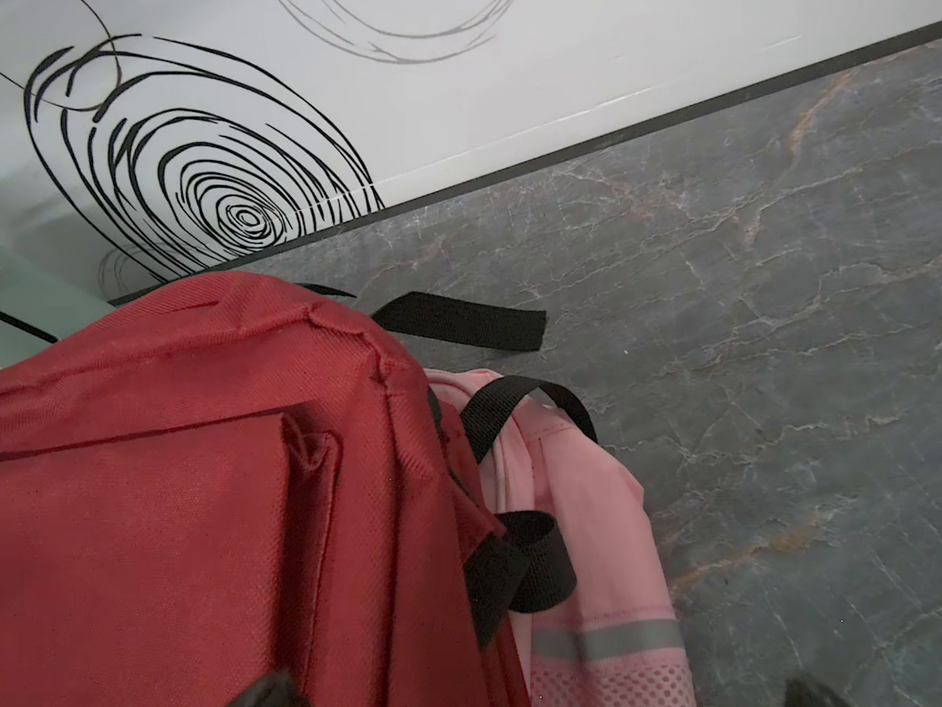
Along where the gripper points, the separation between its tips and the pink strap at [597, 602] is 76 mm.
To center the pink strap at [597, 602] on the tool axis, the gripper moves 21 mm right and 85 mm down.
